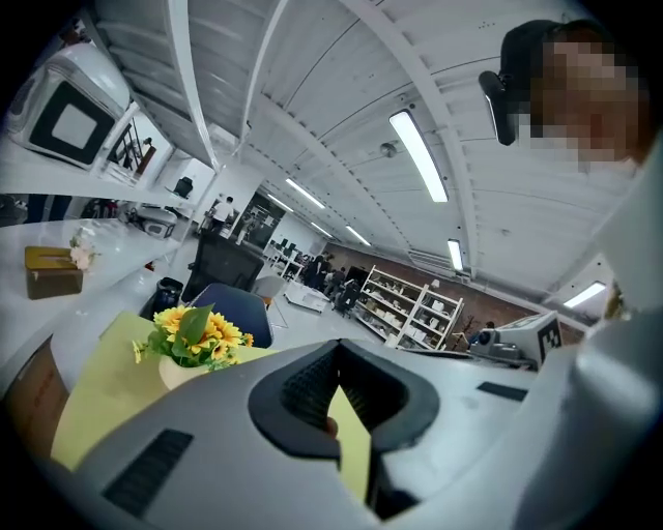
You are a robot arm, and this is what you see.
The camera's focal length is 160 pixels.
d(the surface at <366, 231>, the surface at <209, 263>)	4.6 m
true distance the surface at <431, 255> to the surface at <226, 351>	4.6 m
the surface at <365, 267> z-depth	5.0 m
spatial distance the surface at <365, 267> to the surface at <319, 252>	1.6 m
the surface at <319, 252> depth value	5.2 m
